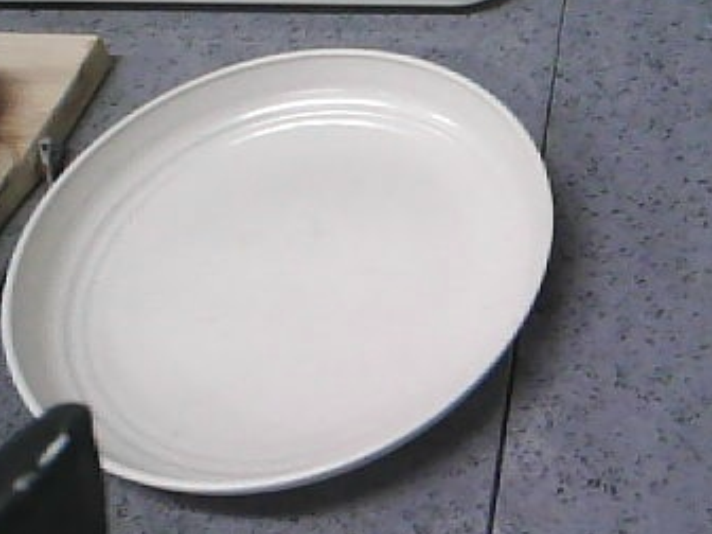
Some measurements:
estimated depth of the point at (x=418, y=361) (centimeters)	35
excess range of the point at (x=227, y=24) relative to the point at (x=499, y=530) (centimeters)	19
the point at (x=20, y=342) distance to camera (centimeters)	37
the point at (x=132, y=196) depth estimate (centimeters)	42
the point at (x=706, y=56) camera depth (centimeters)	42
